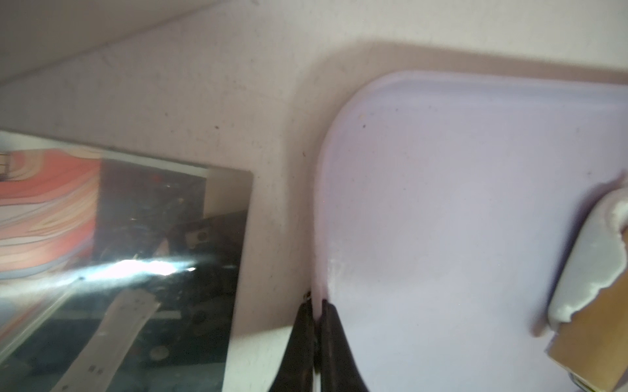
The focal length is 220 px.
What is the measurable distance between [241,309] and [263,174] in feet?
0.172

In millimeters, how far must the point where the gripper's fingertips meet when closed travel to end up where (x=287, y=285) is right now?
18

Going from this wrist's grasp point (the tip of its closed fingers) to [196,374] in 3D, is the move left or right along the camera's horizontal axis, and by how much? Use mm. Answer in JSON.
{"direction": "left", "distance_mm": 48}

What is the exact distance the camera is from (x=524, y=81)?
0.318 ft

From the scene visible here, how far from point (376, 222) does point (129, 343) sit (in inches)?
3.98

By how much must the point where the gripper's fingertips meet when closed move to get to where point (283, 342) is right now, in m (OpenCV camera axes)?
(-0.014, 0.012, 0.003)

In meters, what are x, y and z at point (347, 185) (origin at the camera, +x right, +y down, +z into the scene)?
(0.013, -0.003, 0.087)

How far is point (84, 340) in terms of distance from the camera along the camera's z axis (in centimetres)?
7.2

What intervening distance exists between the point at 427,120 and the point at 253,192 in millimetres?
73

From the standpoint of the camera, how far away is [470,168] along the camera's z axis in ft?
0.326

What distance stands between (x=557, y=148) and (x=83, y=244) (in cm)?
20.5

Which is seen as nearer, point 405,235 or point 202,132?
point 202,132

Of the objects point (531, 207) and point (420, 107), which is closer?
point (420, 107)

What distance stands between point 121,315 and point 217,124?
69 mm

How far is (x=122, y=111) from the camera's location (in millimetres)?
61

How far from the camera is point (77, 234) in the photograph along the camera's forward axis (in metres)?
0.065

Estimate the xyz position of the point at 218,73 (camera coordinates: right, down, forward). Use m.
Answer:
(-0.029, -0.033, 0.066)

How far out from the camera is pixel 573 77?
108mm

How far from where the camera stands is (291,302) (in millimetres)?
95

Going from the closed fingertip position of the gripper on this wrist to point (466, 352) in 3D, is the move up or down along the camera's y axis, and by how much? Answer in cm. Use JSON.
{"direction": "down", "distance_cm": 3.8}

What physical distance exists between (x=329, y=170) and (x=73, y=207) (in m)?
0.079

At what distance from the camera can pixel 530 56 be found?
97 millimetres

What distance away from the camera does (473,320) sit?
124 mm

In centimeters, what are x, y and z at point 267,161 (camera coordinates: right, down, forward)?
(-1.7, -1.0, 7.7)

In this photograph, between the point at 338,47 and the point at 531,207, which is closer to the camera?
the point at 338,47
